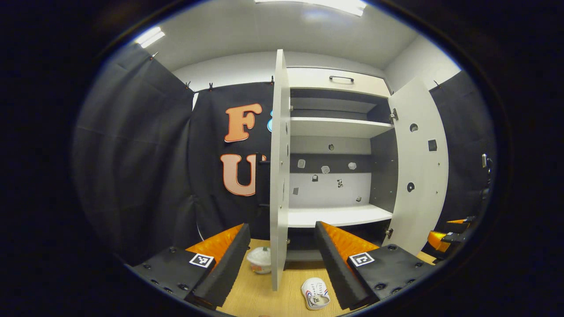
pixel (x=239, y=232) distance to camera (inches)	5
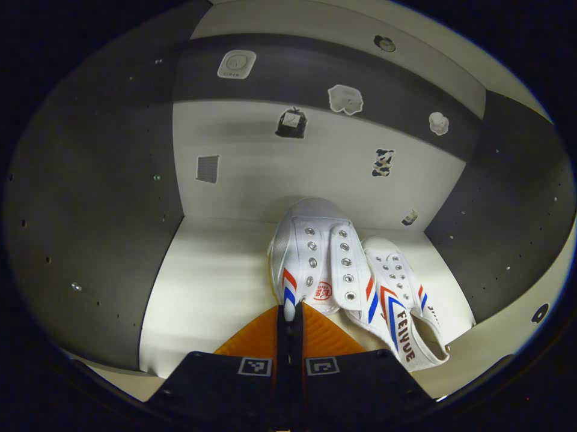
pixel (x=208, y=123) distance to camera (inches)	7
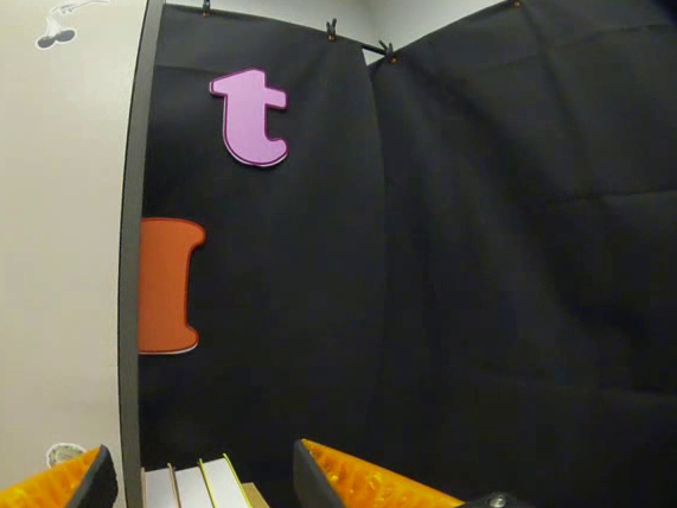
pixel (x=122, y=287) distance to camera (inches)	11
